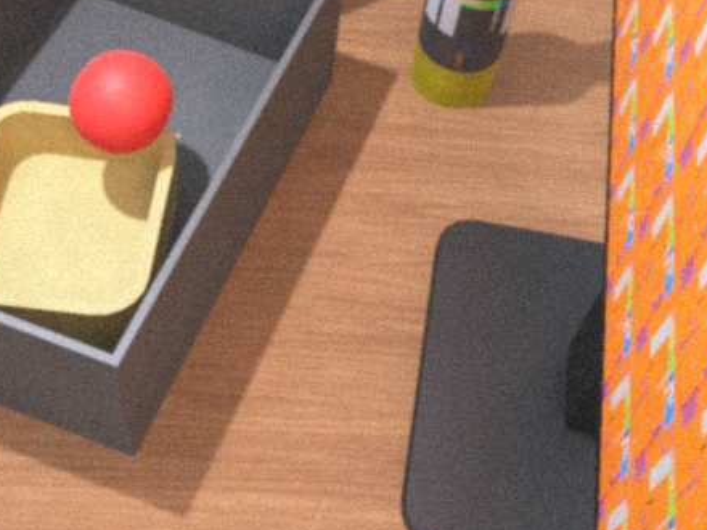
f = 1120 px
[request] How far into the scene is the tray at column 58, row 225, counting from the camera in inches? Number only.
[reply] 27.8
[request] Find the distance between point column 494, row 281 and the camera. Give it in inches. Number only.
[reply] 28.0
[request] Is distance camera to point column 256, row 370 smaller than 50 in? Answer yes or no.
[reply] yes
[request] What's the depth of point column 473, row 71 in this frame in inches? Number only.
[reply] 29.8
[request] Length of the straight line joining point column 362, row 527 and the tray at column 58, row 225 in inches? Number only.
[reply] 10.3
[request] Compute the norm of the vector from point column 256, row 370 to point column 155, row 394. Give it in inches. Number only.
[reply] 2.6
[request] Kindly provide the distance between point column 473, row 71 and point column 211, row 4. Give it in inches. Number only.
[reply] 7.2
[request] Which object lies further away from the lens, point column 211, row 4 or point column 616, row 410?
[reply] point column 211, row 4
